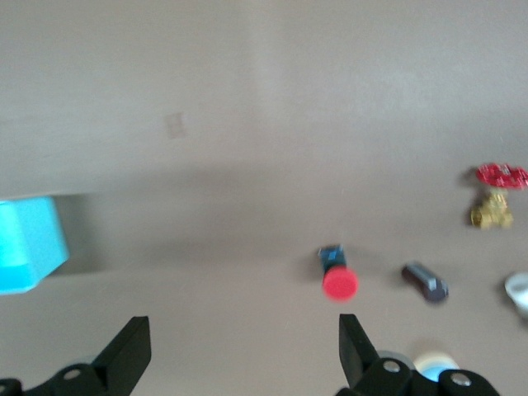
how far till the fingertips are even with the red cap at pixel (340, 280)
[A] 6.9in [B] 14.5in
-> A
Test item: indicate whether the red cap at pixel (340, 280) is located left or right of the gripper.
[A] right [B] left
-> A
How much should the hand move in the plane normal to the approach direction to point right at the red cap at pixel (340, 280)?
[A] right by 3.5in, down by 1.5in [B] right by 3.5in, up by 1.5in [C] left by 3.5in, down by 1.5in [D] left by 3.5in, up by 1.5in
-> A
